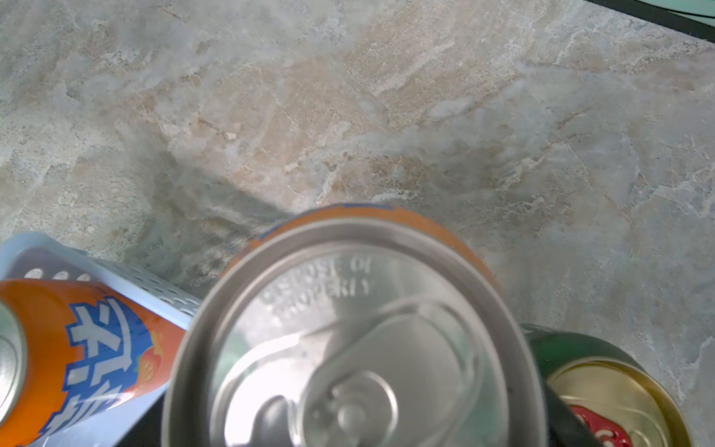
(1) i need the depth for the spot at (671, 102)
(A) 87.1 cm (B) 27.7 cm (C) 49.1 cm (D) 154.5 cm
Solution: B
(2) Which has the larger depth value, the spot at (471, 3) or the spot at (152, 270)?
(A) the spot at (152, 270) (B) the spot at (471, 3)
Solution: B
(3) I want to know how far the spot at (539, 270) is from the spot at (471, 3).
(A) 44.7 cm (B) 21.7 cm
Solution: B
